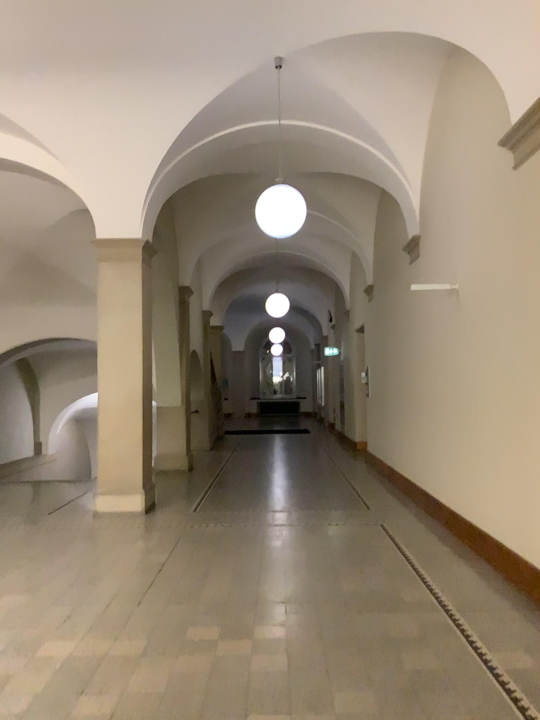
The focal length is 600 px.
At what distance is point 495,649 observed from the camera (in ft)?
10.9

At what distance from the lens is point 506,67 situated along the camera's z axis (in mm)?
4113

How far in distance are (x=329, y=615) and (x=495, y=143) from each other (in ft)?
12.0

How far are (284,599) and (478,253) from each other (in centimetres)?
314

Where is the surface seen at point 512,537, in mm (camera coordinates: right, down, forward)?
(1966, 1497, 4828)

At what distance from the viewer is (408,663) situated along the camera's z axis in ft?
10.3

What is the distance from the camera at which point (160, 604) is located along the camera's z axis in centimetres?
398

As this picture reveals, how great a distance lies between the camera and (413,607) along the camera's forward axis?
391 centimetres

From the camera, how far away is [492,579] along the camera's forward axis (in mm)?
4473

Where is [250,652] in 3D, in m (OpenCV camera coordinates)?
(-0.10, 1.66, 3.30)

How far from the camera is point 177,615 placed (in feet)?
12.4

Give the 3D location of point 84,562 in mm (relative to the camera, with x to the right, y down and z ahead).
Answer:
(-1490, 1699, 4820)

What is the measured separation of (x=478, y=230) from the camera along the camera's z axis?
498 centimetres

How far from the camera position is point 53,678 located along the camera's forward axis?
3.02m
